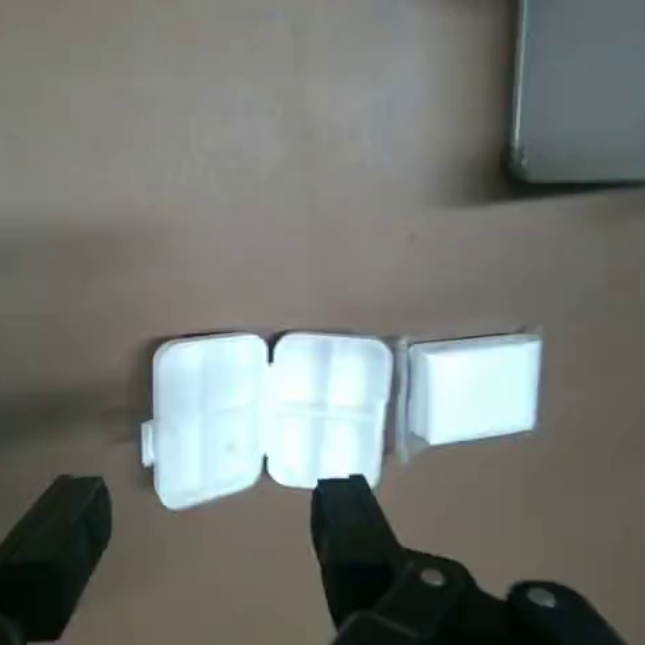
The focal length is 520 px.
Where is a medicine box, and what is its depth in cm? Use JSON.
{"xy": [272, 415], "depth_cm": 34.7}
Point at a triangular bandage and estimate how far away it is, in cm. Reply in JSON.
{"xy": [473, 387], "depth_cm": 36.0}
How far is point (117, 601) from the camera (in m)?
0.36
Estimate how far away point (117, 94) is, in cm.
28.8
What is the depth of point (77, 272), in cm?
30.7
